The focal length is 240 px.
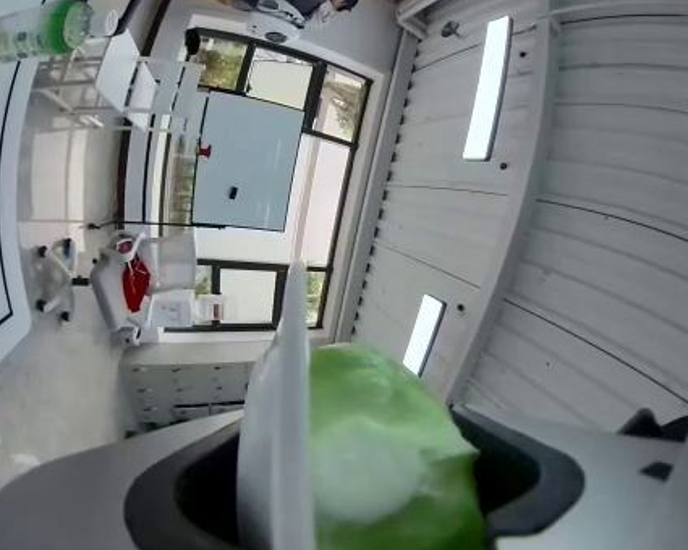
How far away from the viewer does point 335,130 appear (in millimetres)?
2845

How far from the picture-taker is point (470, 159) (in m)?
1.430

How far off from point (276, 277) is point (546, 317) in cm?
282.7

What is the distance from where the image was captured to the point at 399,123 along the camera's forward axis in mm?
2683

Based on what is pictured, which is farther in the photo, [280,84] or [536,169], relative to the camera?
[280,84]

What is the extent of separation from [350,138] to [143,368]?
3.567 m

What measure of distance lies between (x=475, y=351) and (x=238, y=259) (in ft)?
8.656

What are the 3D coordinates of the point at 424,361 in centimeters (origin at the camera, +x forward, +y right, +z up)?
(169.4, 60.2, -64.2)

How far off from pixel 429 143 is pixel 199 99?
208.6 cm

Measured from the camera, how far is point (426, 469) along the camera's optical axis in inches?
2.91

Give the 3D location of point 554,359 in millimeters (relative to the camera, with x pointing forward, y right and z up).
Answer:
(1142, 1275, -496)

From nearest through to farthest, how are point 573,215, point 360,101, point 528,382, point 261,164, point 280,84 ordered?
point 573,215
point 528,382
point 261,164
point 280,84
point 360,101

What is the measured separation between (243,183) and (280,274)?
1.310m

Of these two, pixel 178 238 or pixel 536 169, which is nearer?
pixel 536 169

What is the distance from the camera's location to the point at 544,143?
1.185 meters

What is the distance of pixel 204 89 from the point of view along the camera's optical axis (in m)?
1.628

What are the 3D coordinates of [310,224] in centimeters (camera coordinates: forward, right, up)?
(311.4, -43.6, 65.7)

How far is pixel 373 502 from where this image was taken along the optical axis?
6.7 centimetres

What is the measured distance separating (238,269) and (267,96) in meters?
2.038

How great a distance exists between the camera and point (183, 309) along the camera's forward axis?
206.8cm

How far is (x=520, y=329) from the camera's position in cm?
137.0

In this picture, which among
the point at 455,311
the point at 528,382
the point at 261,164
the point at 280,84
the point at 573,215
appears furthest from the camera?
the point at 280,84

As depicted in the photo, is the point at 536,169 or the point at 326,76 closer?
the point at 536,169
